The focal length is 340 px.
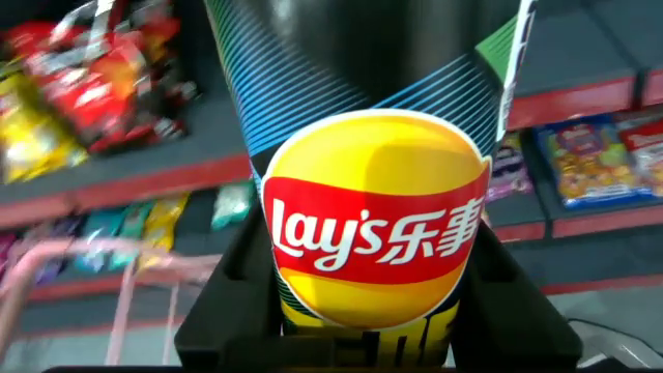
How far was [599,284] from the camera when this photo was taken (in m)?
1.01

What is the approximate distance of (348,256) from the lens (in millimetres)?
62

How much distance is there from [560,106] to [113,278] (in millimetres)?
1202

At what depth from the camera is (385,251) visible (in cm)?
6.1

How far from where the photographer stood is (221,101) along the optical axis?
596 millimetres

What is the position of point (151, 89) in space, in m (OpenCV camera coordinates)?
(-0.287, -0.160, 0.530)

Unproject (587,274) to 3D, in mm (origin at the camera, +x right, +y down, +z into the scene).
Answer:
(777, 256, 1015)

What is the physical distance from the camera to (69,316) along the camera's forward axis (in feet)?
4.82

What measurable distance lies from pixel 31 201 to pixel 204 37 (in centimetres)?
45.6

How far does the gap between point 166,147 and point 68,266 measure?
833mm

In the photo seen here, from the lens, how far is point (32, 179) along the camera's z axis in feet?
2.15

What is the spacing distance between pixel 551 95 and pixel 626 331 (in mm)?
942

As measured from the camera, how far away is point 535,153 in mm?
811

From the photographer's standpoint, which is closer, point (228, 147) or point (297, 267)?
point (297, 267)

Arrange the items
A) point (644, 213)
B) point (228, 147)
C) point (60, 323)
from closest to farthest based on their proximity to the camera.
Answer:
point (228, 147) < point (644, 213) < point (60, 323)

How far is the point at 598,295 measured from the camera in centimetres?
100.9

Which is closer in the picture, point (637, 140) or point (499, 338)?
point (499, 338)

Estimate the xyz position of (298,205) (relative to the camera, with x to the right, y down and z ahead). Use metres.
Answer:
(-0.006, 0.003, 0.060)

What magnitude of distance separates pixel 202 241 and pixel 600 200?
97.4cm

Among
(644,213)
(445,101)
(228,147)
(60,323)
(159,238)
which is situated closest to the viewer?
(445,101)

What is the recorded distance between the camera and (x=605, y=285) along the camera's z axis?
1.01 metres

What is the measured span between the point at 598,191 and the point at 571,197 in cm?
5.3
